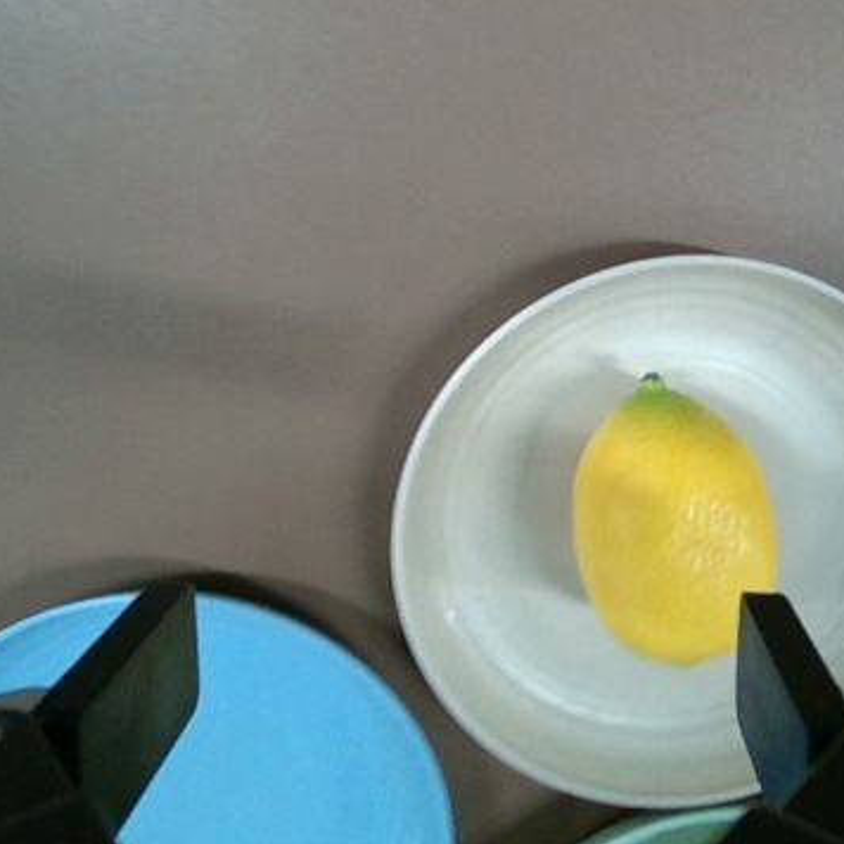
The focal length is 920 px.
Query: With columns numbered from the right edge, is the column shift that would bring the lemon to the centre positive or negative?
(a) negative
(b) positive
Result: b
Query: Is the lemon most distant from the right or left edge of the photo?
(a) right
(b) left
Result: b
